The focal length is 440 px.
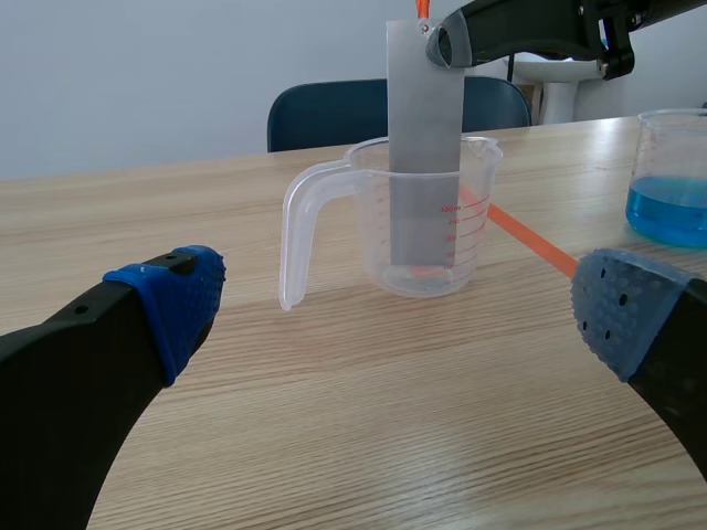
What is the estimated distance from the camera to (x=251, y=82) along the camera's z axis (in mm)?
1019

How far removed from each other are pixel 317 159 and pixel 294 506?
49.8 cm

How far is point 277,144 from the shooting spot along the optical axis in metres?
0.710

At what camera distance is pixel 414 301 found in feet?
0.911

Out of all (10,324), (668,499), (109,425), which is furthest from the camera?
(10,324)

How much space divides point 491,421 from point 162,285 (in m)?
0.157

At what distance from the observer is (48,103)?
92.5 centimetres

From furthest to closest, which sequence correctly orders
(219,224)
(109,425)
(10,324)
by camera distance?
(219,224) > (10,324) > (109,425)

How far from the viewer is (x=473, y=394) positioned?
0.677 ft

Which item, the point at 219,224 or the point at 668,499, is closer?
the point at 668,499

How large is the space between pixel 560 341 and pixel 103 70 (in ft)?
3.491

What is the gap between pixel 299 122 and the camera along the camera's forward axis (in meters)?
0.704

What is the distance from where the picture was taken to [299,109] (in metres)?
0.700

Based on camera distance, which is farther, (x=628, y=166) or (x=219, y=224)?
(x=628, y=166)

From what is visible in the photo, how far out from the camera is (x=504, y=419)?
192 mm

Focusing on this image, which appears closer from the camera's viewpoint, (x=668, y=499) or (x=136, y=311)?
(x=136, y=311)

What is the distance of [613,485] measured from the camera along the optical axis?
162 millimetres

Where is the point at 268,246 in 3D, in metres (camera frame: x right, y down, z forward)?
(-0.073, -0.022, 0.358)

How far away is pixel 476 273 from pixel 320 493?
7.52 inches

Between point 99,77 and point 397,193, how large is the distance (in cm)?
97.8

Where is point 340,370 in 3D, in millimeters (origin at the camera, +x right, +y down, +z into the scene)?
(-9, 51, 225)

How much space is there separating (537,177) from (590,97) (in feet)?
4.574

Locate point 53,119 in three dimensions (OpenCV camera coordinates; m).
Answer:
(-0.665, -0.336, 0.941)
